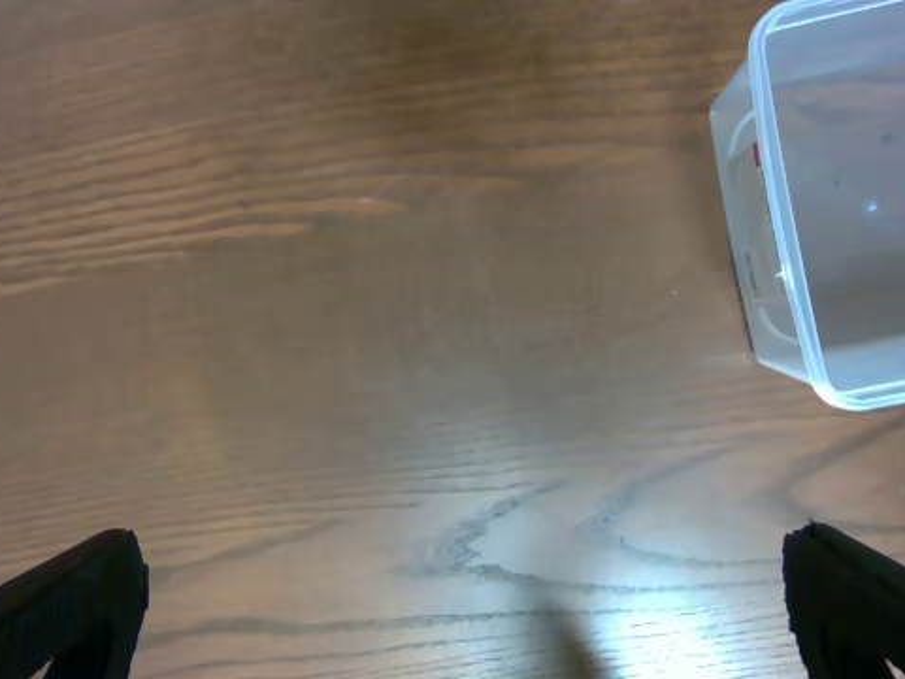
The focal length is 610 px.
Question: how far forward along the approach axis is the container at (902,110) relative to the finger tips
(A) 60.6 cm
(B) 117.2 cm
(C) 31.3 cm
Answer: (C)

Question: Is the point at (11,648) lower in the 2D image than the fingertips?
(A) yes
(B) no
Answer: (A)

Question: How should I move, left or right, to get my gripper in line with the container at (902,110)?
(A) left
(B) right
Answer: (B)

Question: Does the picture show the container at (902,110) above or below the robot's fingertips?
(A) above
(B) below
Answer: (A)

